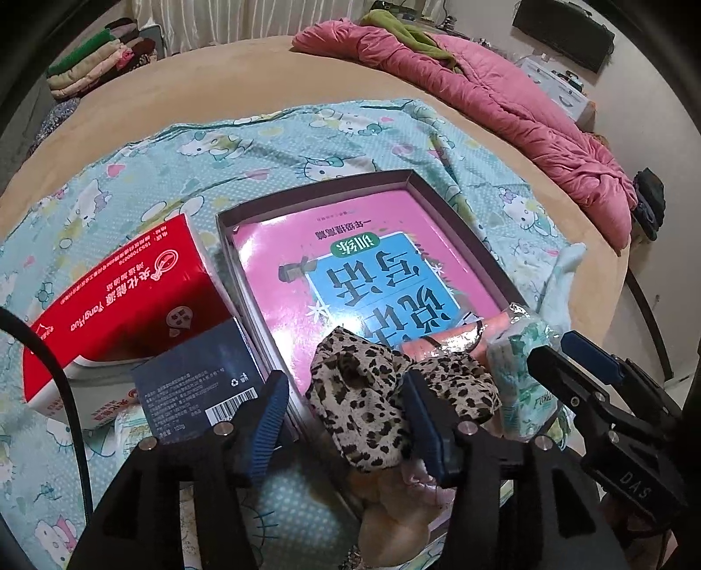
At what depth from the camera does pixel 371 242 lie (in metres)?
0.249

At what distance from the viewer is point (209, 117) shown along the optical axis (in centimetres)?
33.6

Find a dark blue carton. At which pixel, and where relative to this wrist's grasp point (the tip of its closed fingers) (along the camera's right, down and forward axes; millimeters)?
(198, 386), offset (-75, 5, -14)

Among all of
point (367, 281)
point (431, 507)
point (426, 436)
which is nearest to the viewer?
point (426, 436)

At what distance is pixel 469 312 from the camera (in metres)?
0.233

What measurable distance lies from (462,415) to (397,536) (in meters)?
0.071

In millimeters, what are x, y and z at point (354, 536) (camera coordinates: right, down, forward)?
(4, 164, 140)

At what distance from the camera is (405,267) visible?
24.2 centimetres

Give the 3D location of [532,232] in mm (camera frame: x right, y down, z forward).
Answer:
(273, -110, 319)

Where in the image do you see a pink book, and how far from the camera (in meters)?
(350, 246), 0.242 meters

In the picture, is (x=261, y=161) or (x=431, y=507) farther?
(x=261, y=161)

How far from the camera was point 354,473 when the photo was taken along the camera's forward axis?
0.135 m

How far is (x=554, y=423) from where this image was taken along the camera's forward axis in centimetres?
19.3

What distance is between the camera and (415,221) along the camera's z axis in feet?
0.899

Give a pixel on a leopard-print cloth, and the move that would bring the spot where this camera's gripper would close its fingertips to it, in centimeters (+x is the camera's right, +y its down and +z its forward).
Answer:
(364,394), offset (0.8, 0.3, -1.8)

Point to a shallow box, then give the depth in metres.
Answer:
(315,186), 0.239 metres

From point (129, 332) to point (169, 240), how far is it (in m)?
0.058

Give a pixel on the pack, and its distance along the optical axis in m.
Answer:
(521, 386), 0.133 m

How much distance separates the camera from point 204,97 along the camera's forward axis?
380 mm

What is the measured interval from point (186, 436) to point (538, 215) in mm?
500

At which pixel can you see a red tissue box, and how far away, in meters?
(118, 301), 0.107 meters

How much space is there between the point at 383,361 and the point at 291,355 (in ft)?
0.284

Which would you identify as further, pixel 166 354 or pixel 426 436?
pixel 166 354
